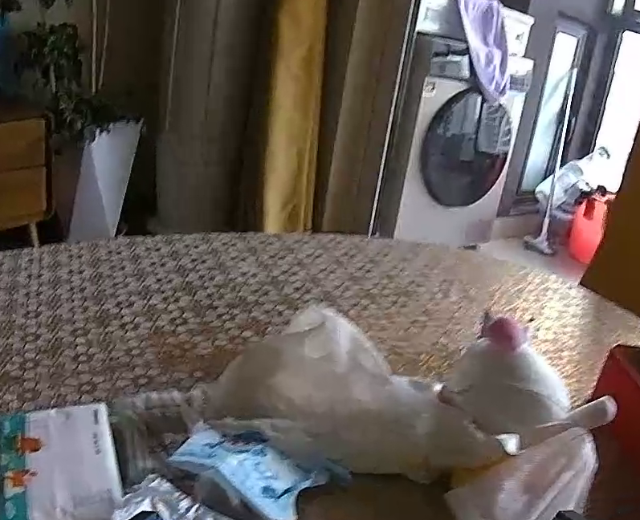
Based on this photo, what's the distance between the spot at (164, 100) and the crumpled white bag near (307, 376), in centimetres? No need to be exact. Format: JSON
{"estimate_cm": 155}

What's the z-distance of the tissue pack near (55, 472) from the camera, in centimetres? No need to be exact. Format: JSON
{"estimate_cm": 33}

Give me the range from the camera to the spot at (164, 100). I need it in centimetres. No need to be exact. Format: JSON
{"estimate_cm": 177}

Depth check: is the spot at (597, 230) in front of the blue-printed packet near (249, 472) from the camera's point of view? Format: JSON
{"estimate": false}

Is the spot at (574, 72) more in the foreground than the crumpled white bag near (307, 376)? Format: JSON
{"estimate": false}

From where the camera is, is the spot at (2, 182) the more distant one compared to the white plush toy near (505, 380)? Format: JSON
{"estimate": true}

